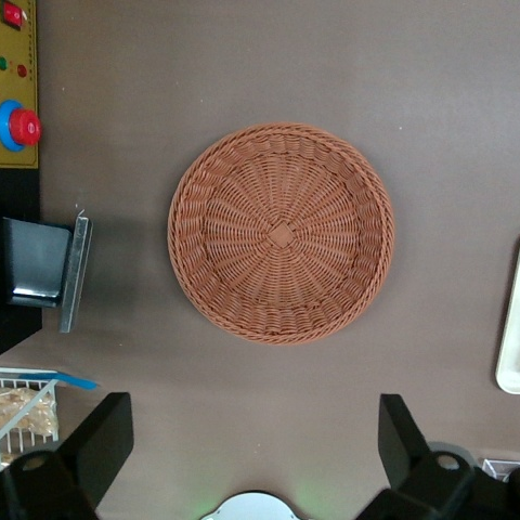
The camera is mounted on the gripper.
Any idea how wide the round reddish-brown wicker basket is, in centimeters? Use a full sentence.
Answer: To fit around the round reddish-brown wicker basket, the fingers should spread 29.1 cm.
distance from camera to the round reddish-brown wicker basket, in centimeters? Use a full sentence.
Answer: From the look of it, the round reddish-brown wicker basket is 58.3 cm from the camera.
